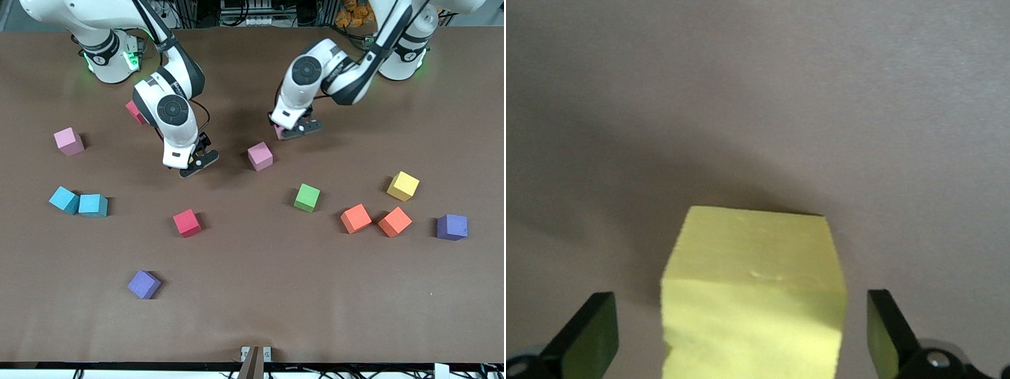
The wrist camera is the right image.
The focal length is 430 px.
the yellow block at (752, 304) distance (gripper tips):
2.4 cm
